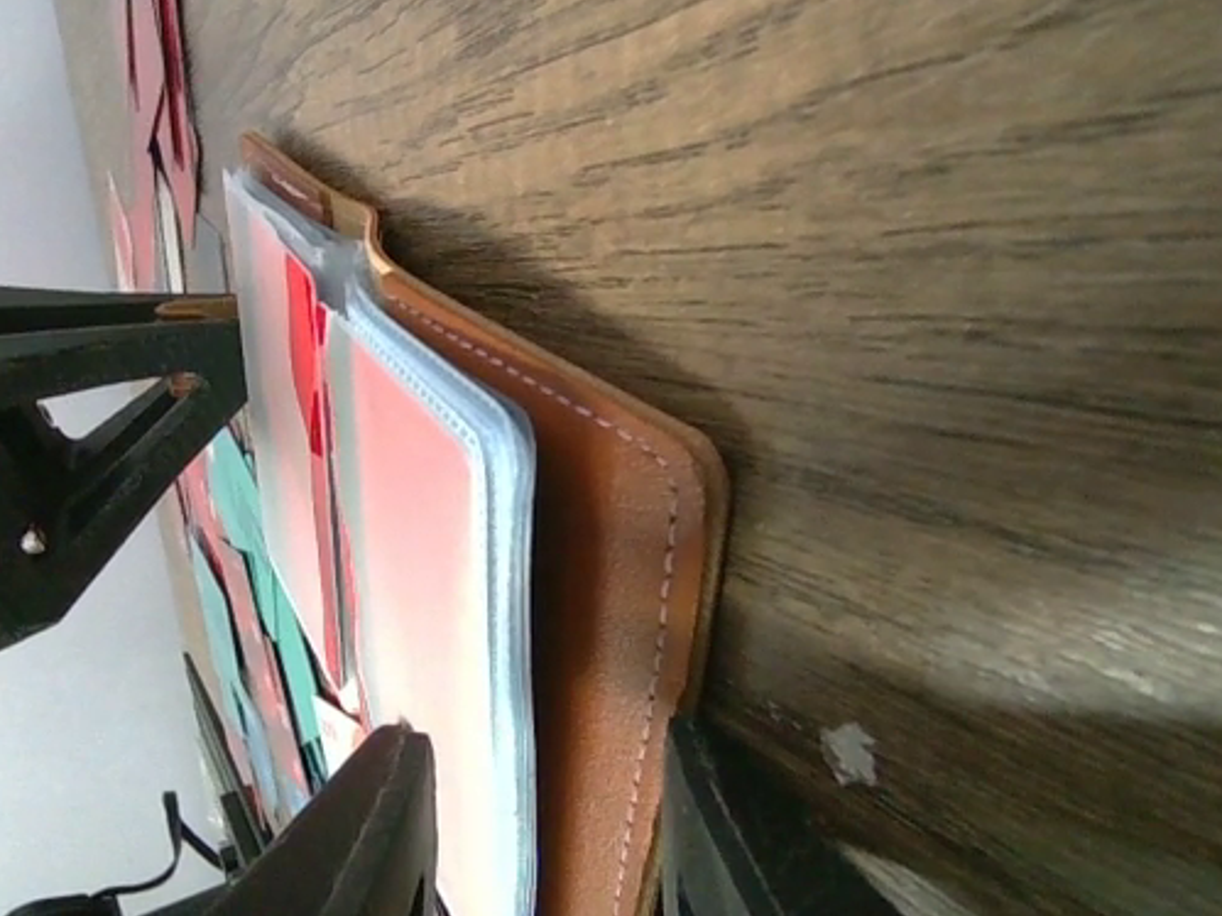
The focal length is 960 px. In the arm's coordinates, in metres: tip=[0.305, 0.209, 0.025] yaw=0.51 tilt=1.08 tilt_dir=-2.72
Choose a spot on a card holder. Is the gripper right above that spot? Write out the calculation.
Card holder: pixel (630, 486)
Where the gripper would land: (617, 755)
Offset right in the picture ≈ 0.000 m
Offset up in the picture ≈ 0.031 m
Picture right, in the arm's axes = (cos(yaw), sin(yaw)) = (cos(0.51), sin(0.51)) = (0.873, 0.488)
Picture up, in the arm's axes = (-sin(yaw), cos(yaw)) = (-0.488, 0.873)
Move = offset right · picture right + offset up · picture up = 0.000 · (0.873, 0.488) + 0.031 · (-0.488, 0.873) = (-0.015, 0.027) m
Goal = tip + move = (0.305, 0.209) + (-0.015, 0.027) = (0.290, 0.236) m
Length of the move = √((-0.015)² + 0.027²) = 0.031 m
Lined up (within 0.02 m)? 0.031 ≥ 0.02, so no
